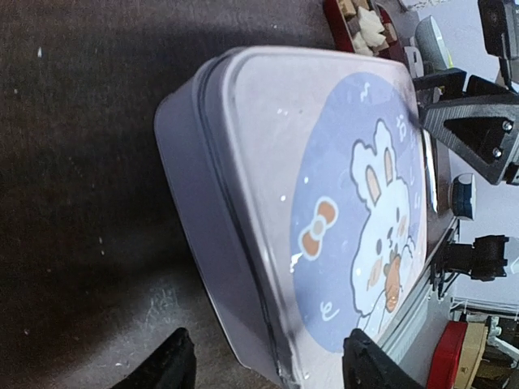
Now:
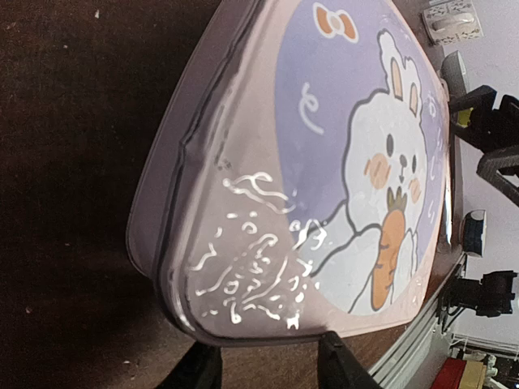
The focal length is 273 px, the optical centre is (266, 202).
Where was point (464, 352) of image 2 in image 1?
[466, 314]
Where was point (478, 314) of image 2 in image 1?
[473, 278]
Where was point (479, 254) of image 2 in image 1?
[470, 218]
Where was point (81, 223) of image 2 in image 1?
[59, 248]
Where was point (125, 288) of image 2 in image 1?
[107, 299]
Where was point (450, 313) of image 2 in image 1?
[445, 279]
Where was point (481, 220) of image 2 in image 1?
[469, 183]
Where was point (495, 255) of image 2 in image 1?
[485, 219]
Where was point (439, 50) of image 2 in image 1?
[413, 14]
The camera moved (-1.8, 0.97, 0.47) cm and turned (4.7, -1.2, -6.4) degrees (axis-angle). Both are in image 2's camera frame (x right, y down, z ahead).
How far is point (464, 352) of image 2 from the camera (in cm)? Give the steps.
Match in image 1: (466, 314)
Lens distortion: too large to triangulate
Depth by eye ≈ 60.5 cm
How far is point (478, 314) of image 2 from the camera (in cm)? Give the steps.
Match in image 1: (473, 278)
Lens distortion: too large to triangulate
Depth by eye ≈ 40.2 cm
